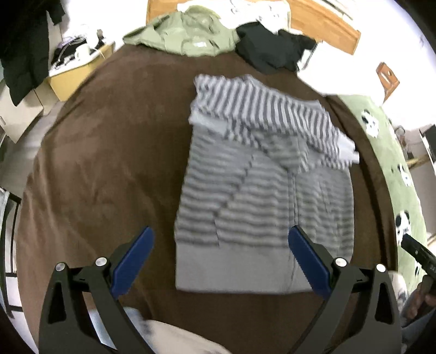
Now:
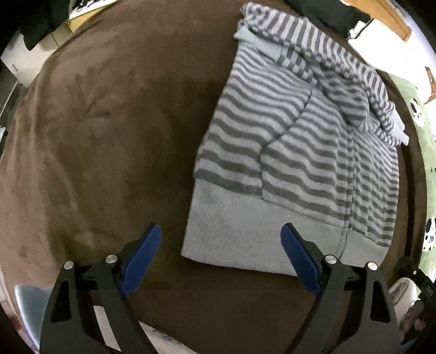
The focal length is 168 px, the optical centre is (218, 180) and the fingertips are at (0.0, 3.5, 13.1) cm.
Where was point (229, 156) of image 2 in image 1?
[194, 226]
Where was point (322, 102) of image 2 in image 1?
[262, 163]
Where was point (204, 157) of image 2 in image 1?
[179, 229]
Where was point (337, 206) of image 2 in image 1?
[280, 240]
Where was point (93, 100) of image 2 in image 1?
[96, 190]
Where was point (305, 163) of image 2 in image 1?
[249, 218]
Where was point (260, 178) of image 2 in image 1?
[216, 235]
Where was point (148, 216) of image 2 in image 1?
[150, 271]
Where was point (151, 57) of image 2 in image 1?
[130, 150]
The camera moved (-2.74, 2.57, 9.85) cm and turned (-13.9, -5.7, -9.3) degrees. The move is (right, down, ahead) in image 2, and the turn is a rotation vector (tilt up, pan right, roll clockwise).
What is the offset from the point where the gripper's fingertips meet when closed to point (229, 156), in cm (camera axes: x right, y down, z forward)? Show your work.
In image 1: (194, 226)
Lens distortion: too large to triangulate
Depth by eye ≈ 15.5 cm
Right of the camera = (x − centre x) × depth / focal length = (229 − 218) × 15.5 / 168 = 1.0 cm
Down from the camera = (y − centre y) × depth / focal length = (156 − 180) × 15.5 / 168 = -2.2 cm
From the fingertips = (right, down, depth) − fingertips = (1.0, -2.2, 15.5) − (0.0, 3.5, 13.1) = (1.0, -5.7, 2.4) cm
If I closed now, would that point be between the fingertips? no
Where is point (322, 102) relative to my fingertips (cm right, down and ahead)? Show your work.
In image 1: (262, 163)
Lens distortion: too large to triangulate
Depth by eye ≈ 19.6 cm
Right of the camera ≈ 15.5 cm
Down from the camera ≈ -11.7 cm
From the fingertips = (right, down, depth) − fingertips = (15.5, -11.7, 19.6) − (0.0, 3.5, 13.1) = (15.5, -15.2, 6.5) cm
If I closed now, would that point be between the fingertips? no
